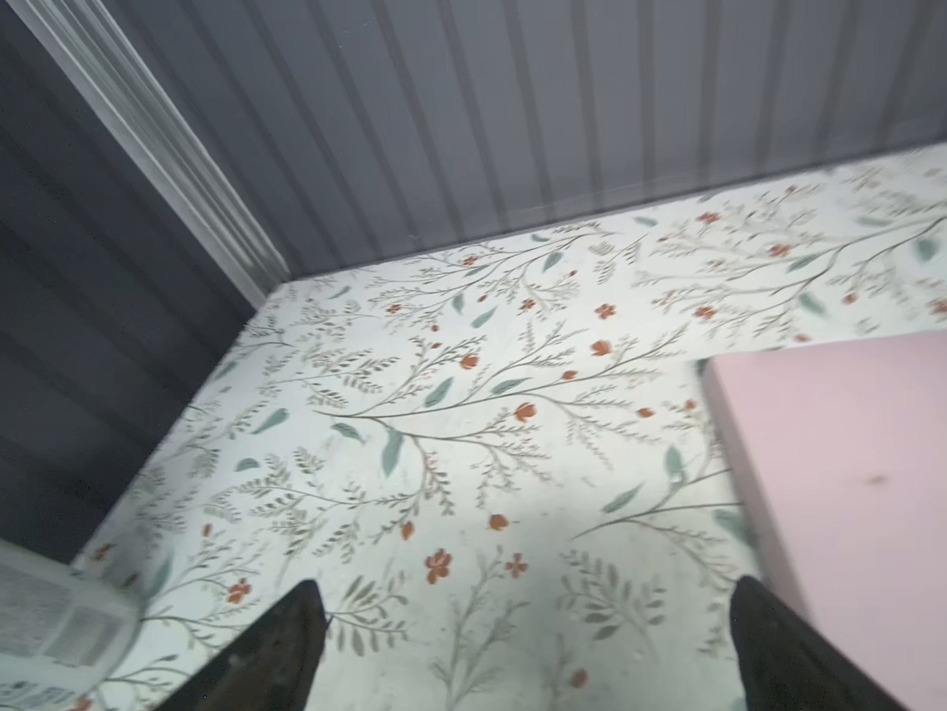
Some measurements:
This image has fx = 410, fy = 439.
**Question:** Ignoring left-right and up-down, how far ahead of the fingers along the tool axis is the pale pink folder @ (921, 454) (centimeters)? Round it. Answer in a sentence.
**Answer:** Along the tool axis, the pale pink folder @ (921, 454) sits beyond the tool tip by 10 centimeters.

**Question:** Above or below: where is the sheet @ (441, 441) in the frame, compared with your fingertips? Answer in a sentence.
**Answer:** The sheet @ (441, 441) appears above the fingertips in the frame.

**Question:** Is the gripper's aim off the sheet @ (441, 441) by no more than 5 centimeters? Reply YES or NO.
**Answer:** NO

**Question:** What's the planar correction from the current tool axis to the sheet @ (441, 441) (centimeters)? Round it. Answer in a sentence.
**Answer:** The in-plane displacement from the gripper axis to the sheet @ (441, 441) amounts to 5 centimeters to the left and 8 centimeters down.

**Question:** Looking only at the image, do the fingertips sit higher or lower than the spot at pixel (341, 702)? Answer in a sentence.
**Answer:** The fingertips are higher in the image.

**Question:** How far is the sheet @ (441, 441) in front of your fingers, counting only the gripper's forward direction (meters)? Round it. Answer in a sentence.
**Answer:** In the pointing direction, the distance still to close between the jaws and the sheet @ (441, 441) is 0.17 meters.

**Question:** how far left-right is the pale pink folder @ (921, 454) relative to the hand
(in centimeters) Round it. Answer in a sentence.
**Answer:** The TCP must translate sideways to align with the pale pink folder @ (921, 454), by 19 centimeters to the right.

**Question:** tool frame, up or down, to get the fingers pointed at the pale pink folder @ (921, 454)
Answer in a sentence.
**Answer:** In gripper coordinates, the vertical direction toward the pale pink folder @ (921, 454) is down.

